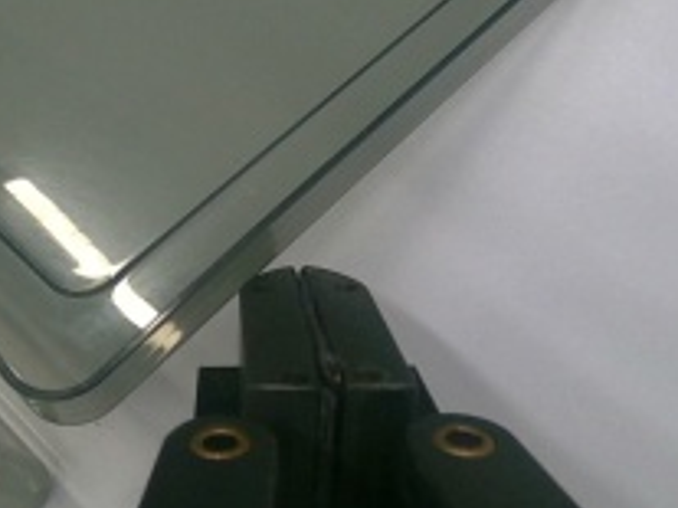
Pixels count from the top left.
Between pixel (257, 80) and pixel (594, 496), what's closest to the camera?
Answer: pixel (594, 496)
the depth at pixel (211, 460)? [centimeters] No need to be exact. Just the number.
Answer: 7
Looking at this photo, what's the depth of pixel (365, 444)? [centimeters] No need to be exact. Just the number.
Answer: 7
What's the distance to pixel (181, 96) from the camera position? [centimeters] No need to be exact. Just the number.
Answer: 13
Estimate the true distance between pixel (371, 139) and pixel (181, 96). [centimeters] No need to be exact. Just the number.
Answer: 4
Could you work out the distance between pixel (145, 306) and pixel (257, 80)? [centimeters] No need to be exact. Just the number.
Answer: 5
